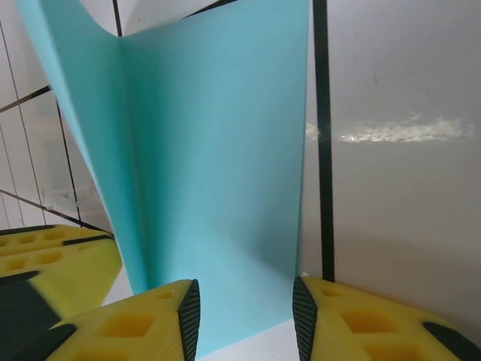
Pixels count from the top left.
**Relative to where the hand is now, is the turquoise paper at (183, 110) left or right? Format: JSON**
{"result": "left"}

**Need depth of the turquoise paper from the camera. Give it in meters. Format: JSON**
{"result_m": 0.117}

